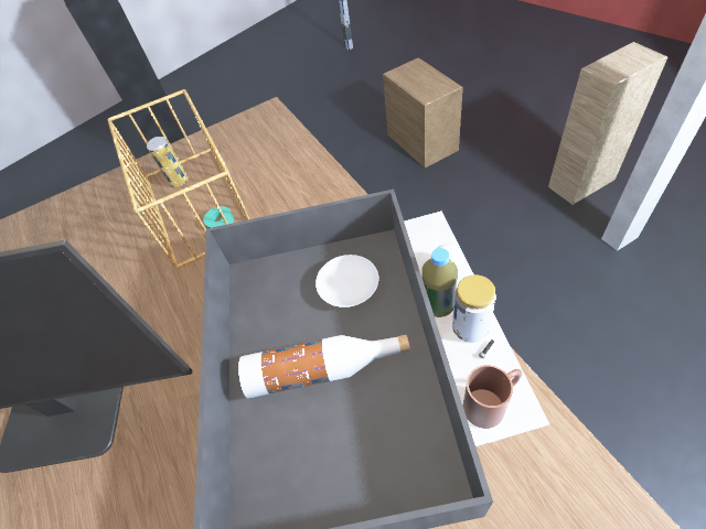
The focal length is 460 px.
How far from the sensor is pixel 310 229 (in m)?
1.011

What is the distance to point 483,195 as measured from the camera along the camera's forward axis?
7.759 feet

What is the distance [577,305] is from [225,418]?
63.24 inches

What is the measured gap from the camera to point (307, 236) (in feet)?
3.365

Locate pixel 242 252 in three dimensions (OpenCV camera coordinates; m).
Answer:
(-0.247, -0.026, 1.033)

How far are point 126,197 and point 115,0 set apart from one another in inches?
57.70

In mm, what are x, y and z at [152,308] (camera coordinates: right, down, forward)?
(-439, 96, 1018)

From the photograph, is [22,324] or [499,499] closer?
[22,324]

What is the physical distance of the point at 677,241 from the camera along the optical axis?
2.051 metres

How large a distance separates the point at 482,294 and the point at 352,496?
0.386 meters

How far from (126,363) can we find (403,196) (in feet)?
6.147

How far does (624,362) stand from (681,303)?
0.379 m

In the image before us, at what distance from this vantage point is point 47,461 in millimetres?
830

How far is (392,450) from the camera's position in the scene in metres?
0.769

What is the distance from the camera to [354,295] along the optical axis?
957 millimetres

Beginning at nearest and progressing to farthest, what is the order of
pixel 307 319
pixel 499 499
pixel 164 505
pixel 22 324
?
1. pixel 22 324
2. pixel 499 499
3. pixel 164 505
4. pixel 307 319

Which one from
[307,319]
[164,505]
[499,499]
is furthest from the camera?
[307,319]

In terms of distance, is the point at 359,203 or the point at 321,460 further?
the point at 359,203

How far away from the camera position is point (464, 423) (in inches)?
26.21

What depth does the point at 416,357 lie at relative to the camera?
86.2cm

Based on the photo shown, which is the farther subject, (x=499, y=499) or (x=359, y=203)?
(x=359, y=203)

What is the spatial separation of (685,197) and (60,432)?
8.443 ft

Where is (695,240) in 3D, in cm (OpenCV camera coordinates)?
(150.7, -10.4, 204.3)
